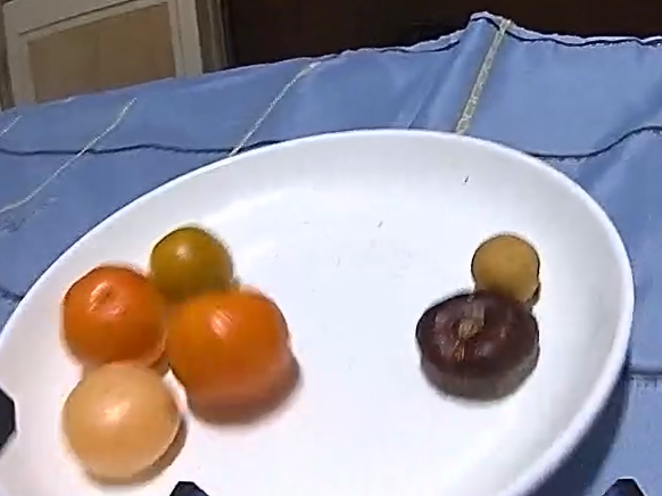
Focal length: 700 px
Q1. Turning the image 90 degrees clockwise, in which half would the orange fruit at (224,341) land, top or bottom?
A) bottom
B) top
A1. B) top

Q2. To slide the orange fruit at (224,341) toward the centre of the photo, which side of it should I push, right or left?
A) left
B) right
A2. A) left

